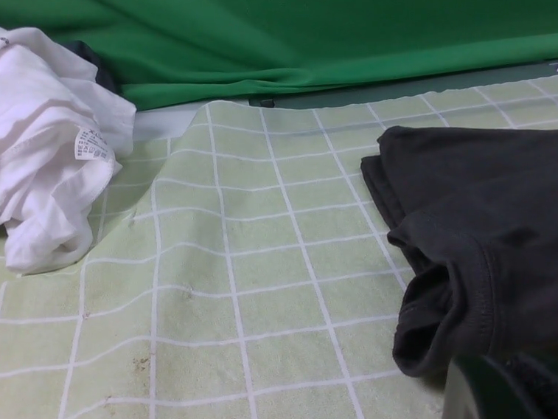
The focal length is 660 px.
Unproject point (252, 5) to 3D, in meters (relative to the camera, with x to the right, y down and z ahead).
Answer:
(-0.025, -0.187, 0.620)

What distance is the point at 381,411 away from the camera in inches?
12.04

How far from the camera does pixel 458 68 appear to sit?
636mm

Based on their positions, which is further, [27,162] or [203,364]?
[27,162]

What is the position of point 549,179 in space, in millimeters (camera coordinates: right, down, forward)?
(148, -16, 377)

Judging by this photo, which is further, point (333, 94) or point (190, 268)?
point (333, 94)

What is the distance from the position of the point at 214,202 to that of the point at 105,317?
4.94 inches

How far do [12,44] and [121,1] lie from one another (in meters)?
0.137

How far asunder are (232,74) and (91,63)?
131mm

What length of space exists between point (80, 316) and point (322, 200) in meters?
0.184

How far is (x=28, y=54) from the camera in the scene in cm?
49.6

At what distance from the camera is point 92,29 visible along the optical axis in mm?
622

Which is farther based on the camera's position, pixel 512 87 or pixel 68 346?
pixel 512 87

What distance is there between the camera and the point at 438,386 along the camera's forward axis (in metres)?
0.317

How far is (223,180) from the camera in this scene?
0.489 m

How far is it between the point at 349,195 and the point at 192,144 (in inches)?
5.37

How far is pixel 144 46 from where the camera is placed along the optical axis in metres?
0.631

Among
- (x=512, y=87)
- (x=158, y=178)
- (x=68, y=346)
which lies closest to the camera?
(x=68, y=346)

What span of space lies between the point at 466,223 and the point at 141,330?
180 mm

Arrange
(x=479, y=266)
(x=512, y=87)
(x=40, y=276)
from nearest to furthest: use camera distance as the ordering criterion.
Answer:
1. (x=479, y=266)
2. (x=40, y=276)
3. (x=512, y=87)

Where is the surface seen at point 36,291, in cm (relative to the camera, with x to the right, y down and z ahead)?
(-14.7, 5.0, 39.5)

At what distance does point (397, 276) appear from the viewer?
0.389 metres

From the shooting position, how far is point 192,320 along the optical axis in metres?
0.363
